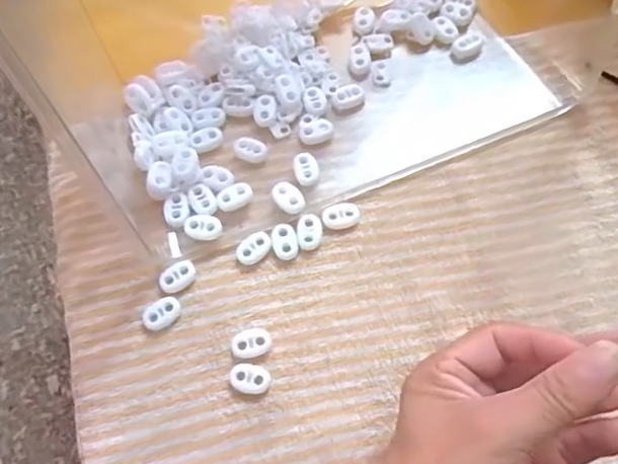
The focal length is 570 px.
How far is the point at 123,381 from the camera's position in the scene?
12.69 inches

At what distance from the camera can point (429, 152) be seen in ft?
1.215

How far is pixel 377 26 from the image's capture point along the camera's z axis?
0.401 metres

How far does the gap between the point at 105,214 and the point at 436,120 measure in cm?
21.9

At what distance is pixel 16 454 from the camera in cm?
79.6

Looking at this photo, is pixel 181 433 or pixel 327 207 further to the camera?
pixel 327 207

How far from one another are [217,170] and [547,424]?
23.1 centimetres

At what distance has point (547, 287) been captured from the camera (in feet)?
1.095

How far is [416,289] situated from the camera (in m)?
0.336

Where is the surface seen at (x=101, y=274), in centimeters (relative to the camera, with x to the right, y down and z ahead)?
(-12.3, 2.5, 34.0)

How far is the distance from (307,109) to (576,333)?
0.693 feet

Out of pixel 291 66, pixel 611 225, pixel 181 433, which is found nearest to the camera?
pixel 181 433

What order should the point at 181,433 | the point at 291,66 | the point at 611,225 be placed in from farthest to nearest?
the point at 291,66
the point at 611,225
the point at 181,433

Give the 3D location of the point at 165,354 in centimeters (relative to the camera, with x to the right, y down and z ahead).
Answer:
(-8.2, 7.0, 32.8)

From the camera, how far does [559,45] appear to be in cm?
38.6

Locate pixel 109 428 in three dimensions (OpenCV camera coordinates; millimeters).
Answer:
(-109, 107, 314)

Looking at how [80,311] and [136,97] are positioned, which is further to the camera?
[136,97]

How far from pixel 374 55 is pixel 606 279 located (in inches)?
8.11

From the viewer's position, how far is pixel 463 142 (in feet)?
1.220

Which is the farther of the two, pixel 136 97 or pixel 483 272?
pixel 136 97

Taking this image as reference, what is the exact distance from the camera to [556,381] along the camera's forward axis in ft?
0.757

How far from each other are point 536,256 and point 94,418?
0.879 ft

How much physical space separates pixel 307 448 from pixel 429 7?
304mm
